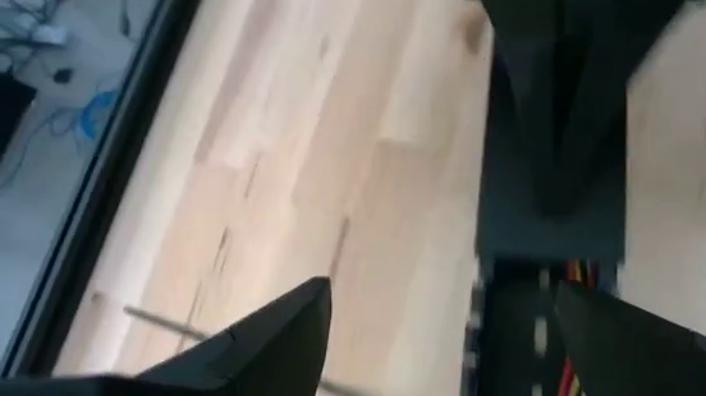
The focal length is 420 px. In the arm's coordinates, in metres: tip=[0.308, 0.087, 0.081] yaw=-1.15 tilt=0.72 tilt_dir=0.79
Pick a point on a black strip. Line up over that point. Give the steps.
Black strip: pixel (32, 351)
Spot straight below the gripper: (492, 323)
Gap right in the picture ≈ -0.287 m
Gap up in the picture ≈ -0.011 m
Picture right, in the arm's axes = (cos(yaw), sin(yaw)) = (cos(-1.15), sin(-1.15)) = (0.408, -0.913)
Picture up, in the arm's axes = (-sin(yaw), cos(yaw)) = (0.913, 0.408)
Move = gap right × picture right + gap up × picture up = -0.287 × (0.408, -0.913) + (-0.011) × (0.913, 0.408) = (-0.127, 0.258) m
Goal = tip + move = (0.308, 0.087) + (-0.127, 0.258) = (0.181, 0.345) m
Distance to move = √((-0.127)² + 0.258²) = 0.288 m
Lined up already (within 0.02 m)? 0.288 ≥ 0.02, so no
